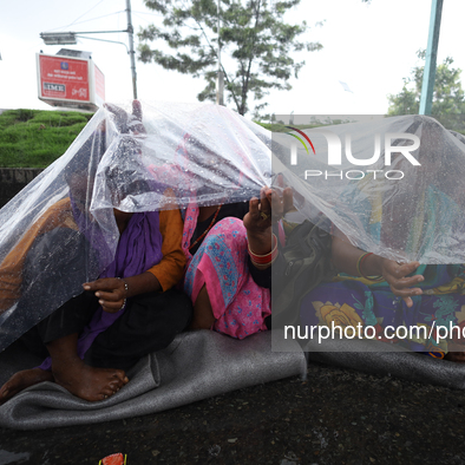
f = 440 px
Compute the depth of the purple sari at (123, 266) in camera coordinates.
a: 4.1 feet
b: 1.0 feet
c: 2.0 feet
a: 4.1 feet
